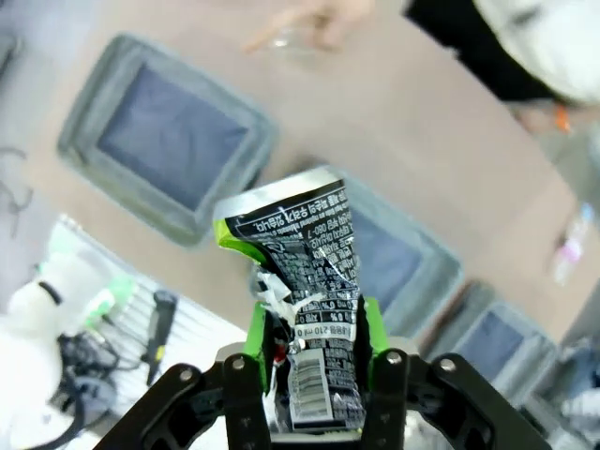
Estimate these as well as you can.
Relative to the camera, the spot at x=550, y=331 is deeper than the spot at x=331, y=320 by 20.6 in.
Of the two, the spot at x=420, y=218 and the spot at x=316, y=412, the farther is the spot at x=420, y=218.
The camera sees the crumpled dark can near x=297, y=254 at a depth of 4.2 in.
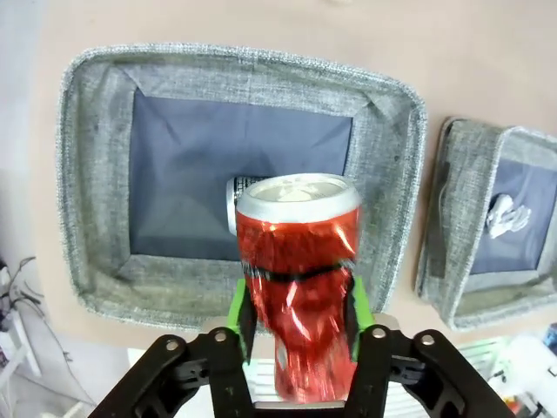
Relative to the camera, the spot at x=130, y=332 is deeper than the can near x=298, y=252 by 8.7 in.
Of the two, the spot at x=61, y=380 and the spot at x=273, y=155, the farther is the spot at x=61, y=380.
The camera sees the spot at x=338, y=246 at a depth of 4.6 in.
